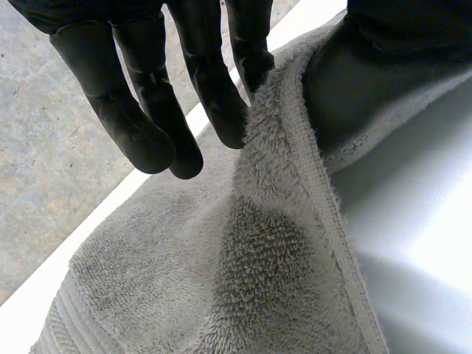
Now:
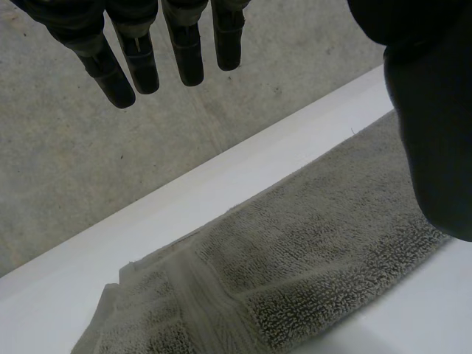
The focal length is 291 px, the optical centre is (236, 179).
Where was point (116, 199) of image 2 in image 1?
[80, 207]
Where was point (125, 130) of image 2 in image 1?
[65, 138]
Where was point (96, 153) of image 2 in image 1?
[43, 168]
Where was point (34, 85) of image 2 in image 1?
out of view
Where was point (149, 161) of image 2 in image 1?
[100, 161]
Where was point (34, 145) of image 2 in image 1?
out of view
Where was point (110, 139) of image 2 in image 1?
[53, 151]
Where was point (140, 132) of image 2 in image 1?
[81, 135]
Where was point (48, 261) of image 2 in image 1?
[32, 286]
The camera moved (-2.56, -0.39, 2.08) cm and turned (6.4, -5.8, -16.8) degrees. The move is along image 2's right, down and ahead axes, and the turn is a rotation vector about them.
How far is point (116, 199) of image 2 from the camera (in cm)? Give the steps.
In image 1: (80, 207)
Lens distortion: small
Corrected for the turn = (80, 207) rotated by (-6.4, 5.8, 16.8) degrees = (109, 197)
Shift in x = 109 - 116 = -7 px, too small to triangulate
Depth ≈ 63.7 cm
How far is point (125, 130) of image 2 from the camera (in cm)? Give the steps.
In image 1: (65, 138)
Lens distortion: small
Corrected for the turn = (65, 138) rotated by (-6.4, 5.8, 16.8) degrees = (118, 131)
Shift in x = 118 - 125 = -7 px, too small to triangulate
Depth ≈ 62.4 cm
